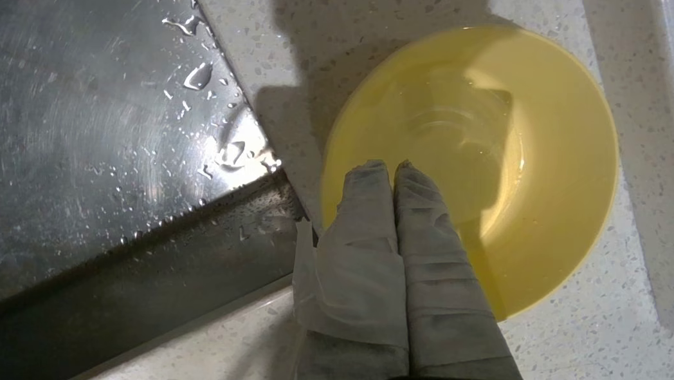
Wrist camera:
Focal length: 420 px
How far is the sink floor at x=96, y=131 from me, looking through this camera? 40 centimetres.
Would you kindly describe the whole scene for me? A round yellow bowl sits on a pale speckled countertop, with the gripper's fingers reaching over its edge. To the left is a shiny metal surface, which looks like part of a sink, with water droplets on it. Shadows fall across the counter and the bowl.
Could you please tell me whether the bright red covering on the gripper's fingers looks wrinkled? The covering does look wrinkled, but it is grey rather than bright red.
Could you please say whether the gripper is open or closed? It looks closed, or very nearly so.
